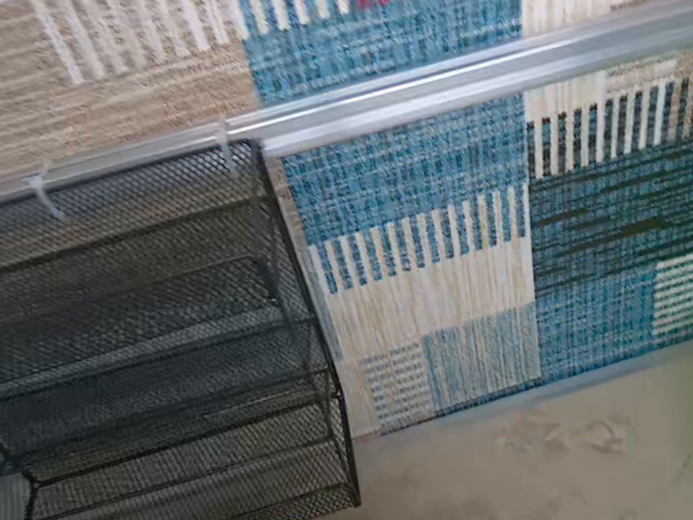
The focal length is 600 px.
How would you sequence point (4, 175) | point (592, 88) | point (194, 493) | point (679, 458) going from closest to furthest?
point (4, 175) < point (592, 88) < point (679, 458) < point (194, 493)

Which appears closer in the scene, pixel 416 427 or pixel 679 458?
pixel 679 458

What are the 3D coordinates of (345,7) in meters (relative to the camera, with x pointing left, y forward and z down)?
(0.000, 0.431, -0.173)

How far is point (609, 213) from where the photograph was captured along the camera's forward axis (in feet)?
1.93

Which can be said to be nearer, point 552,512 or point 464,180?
point 464,180

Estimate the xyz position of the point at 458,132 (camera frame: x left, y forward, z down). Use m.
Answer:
(-0.098, 0.512, -0.105)

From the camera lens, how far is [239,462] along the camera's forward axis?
64.7 centimetres

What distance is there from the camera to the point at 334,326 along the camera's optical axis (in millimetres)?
623

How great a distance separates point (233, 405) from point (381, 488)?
0.17 metres

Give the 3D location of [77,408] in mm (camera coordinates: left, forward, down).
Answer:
(257, 625, 132)

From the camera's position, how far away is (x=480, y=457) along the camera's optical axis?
0.64 meters

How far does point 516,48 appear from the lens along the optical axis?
1.440 ft

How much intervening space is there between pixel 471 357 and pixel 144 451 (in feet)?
1.16

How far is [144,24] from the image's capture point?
16.59 inches

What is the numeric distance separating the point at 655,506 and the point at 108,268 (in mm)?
528

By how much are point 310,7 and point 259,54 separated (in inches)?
1.95

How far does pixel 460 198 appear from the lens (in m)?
0.55

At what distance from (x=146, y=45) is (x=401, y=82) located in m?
0.18

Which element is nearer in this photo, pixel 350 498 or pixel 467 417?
pixel 350 498

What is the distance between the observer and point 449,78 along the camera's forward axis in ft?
1.46

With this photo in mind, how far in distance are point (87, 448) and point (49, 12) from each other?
41.0cm

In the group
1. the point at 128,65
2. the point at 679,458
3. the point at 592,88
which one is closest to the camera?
the point at 128,65

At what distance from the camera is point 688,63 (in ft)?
1.64
